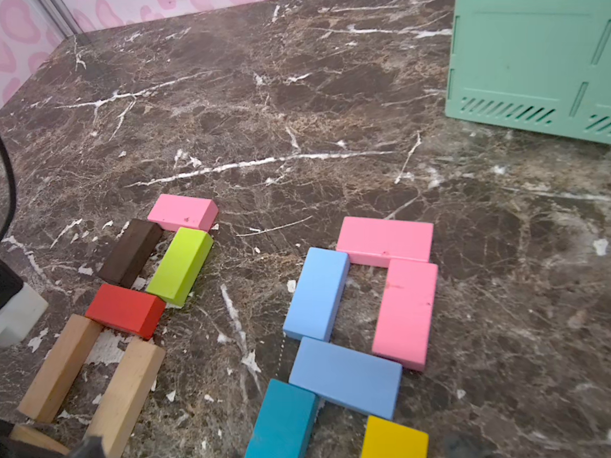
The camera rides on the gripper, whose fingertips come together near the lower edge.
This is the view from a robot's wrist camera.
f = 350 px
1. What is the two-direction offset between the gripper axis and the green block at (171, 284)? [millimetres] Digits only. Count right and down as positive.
[-83, 56]
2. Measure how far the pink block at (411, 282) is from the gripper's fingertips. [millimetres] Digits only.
154
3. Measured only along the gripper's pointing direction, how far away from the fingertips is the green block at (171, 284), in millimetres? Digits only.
177
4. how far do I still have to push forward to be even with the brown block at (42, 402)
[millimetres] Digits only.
125
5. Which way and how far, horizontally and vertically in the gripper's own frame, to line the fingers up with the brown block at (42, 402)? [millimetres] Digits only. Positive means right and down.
[-174, 120]
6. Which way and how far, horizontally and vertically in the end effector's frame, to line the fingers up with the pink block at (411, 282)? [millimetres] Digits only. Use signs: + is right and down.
[84, 23]
